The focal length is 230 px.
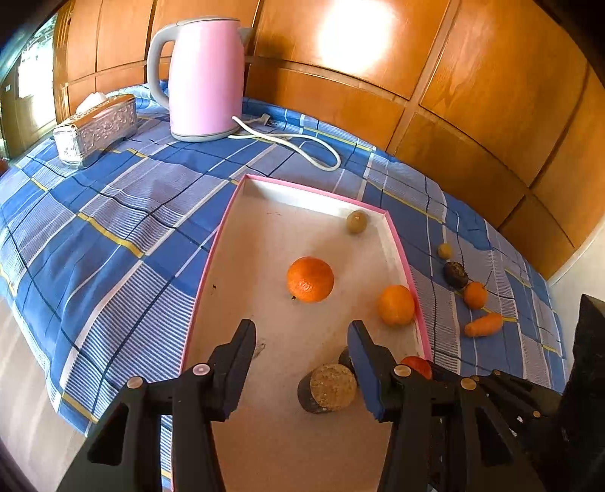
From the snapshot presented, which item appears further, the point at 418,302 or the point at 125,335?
the point at 418,302

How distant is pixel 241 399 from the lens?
0.138 meters

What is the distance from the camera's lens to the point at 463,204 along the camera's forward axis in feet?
1.431

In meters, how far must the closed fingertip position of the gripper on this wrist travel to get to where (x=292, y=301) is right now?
0.069

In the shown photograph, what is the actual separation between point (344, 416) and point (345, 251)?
0.169m

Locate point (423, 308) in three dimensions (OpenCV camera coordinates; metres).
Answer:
(0.142, 0.051, 0.238)

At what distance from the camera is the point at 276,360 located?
0.536ft

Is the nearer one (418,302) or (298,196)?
(418,302)

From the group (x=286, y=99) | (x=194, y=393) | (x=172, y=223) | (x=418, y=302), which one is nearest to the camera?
(x=194, y=393)

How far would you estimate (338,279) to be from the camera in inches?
8.96

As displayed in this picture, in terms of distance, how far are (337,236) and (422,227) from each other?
0.600ft

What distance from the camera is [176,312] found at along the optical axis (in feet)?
0.559

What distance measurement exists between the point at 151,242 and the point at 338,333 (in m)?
0.200

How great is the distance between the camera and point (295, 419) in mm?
138

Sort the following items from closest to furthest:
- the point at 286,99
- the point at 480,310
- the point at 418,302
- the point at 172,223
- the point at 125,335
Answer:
the point at 125,335 → the point at 418,302 → the point at 172,223 → the point at 480,310 → the point at 286,99

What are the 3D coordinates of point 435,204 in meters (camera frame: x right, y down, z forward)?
(0.263, -0.115, 0.387)

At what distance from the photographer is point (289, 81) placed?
1.315 feet

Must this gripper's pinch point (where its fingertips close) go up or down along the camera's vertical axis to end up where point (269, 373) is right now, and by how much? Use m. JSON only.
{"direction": "down", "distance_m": 0.045}

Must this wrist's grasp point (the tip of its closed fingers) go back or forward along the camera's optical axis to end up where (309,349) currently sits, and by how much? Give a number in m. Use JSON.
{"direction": "forward", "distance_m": 0.045}

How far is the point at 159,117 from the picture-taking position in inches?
16.06

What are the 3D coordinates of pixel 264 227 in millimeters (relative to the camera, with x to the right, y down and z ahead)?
(-39, -39, 245)

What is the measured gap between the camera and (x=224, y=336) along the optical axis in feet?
0.536

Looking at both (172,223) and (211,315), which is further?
(172,223)

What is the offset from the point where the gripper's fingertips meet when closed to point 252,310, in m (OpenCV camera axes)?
(-0.039, 0.003, 0.053)

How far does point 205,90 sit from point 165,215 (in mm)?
239

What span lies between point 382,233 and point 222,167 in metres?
0.241

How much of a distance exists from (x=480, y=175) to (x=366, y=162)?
0.301m
